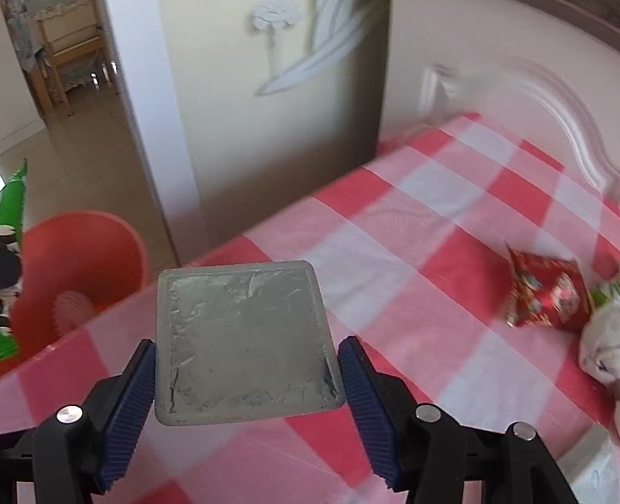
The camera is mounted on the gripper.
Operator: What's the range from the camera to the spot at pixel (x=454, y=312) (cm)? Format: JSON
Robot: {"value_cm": 18.5}
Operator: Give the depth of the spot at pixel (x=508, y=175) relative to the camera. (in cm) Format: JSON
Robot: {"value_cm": 27.4}
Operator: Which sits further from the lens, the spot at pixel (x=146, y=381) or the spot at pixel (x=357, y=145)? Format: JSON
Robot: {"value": "spot at pixel (x=357, y=145)"}
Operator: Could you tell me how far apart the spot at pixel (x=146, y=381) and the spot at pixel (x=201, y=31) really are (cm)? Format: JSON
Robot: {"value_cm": 37.1}
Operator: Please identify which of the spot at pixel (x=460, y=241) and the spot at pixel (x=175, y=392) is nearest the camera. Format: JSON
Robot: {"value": "spot at pixel (x=175, y=392)"}
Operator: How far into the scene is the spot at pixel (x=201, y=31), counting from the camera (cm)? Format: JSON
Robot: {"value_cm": 31.9}
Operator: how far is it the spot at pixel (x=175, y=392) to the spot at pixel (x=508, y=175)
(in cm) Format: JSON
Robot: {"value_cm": 30.5}
